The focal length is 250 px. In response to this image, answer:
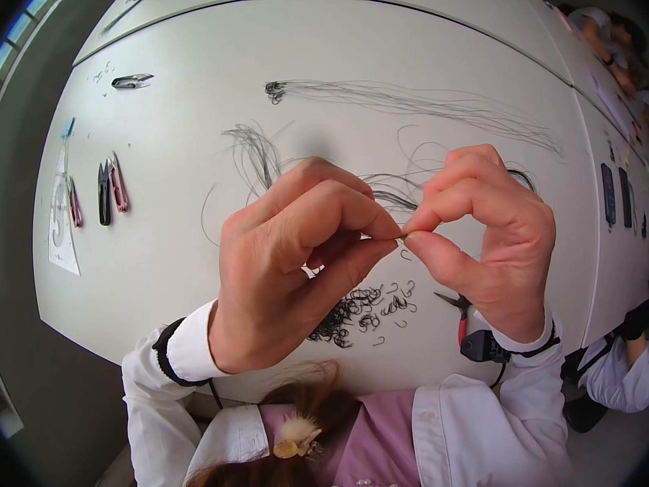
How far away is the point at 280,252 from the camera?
86 mm

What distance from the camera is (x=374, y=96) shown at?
0.26 m

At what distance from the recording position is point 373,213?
0.10 meters

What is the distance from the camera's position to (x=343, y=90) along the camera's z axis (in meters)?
0.25

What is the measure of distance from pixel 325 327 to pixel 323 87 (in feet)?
0.89

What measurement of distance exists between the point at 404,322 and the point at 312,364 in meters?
0.11

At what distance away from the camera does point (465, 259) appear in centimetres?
10.2

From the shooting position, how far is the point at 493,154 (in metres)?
0.12

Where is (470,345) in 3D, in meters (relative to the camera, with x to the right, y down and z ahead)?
(0.148, 0.105, 0.207)

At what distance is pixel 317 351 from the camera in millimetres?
259

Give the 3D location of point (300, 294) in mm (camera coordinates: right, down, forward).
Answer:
(-11, 22, 108)

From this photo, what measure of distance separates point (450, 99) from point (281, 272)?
318 mm

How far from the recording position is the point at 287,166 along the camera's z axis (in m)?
0.26

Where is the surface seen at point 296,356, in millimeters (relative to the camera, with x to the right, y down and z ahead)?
(-32, 127, 260)

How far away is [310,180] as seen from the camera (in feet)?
0.33
